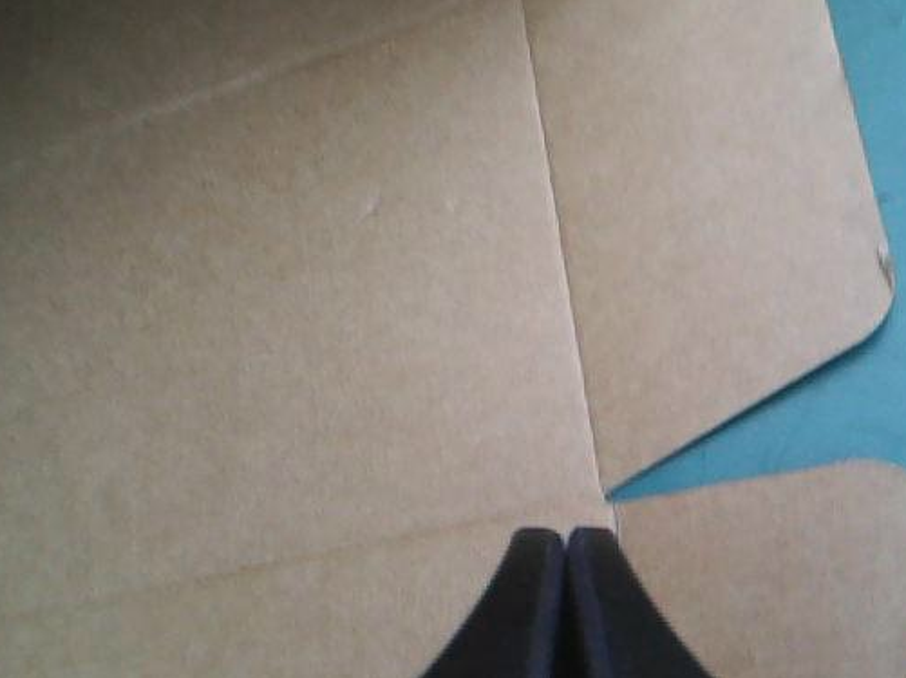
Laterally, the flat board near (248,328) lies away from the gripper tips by 11 centimeters to the left.
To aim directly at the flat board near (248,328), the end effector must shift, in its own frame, down.
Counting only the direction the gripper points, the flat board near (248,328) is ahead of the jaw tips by 20 centimeters.
